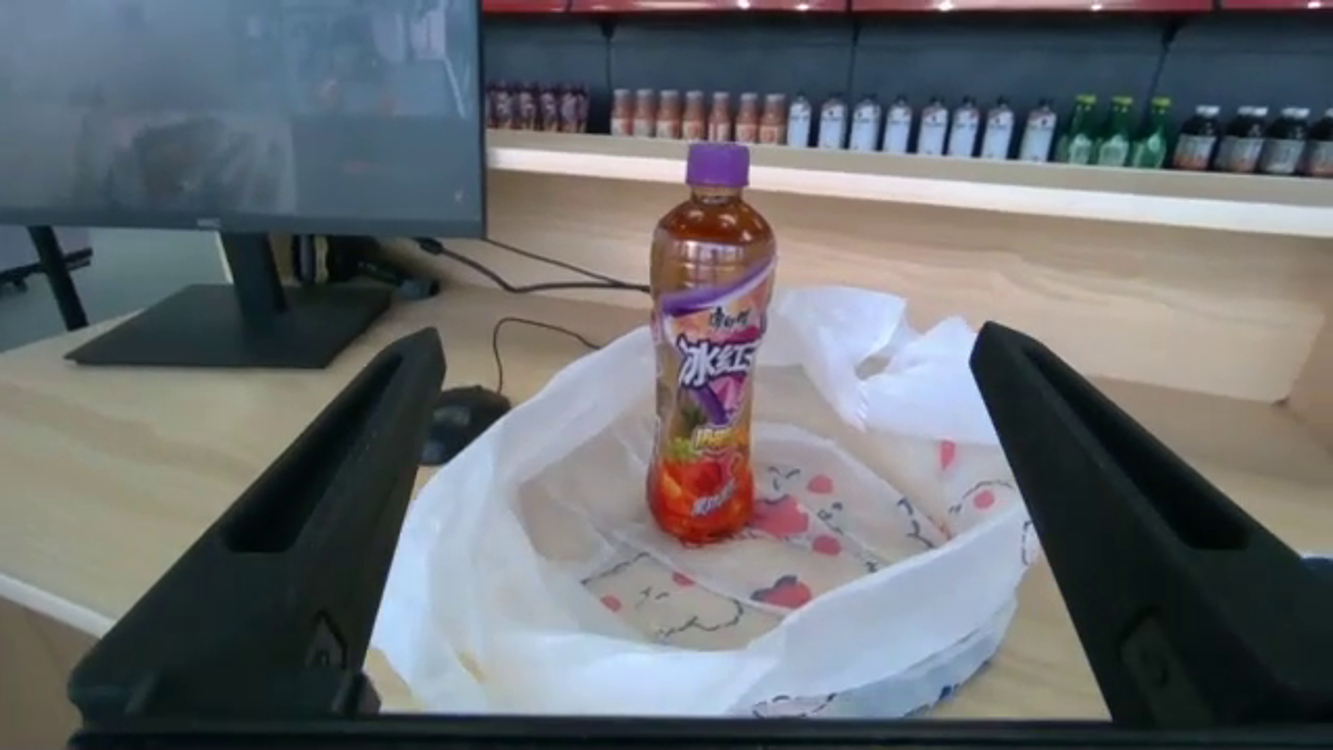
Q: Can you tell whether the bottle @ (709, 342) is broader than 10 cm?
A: nope
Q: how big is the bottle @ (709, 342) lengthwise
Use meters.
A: 0.213
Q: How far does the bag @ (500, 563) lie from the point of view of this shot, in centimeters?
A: 31.6
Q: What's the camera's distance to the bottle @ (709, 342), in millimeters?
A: 322
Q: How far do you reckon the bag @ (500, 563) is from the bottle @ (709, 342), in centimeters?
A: 14.1
